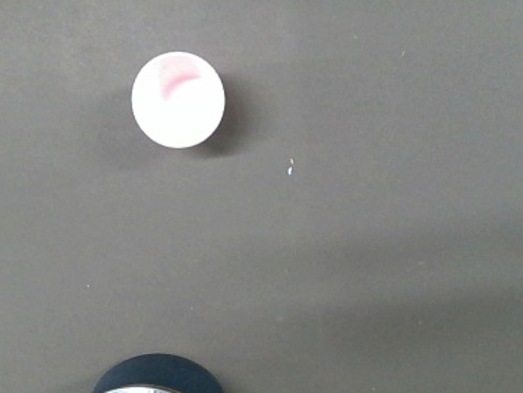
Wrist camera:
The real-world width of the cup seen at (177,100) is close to 8 centimeters.
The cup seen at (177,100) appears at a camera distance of 47 centimeters.
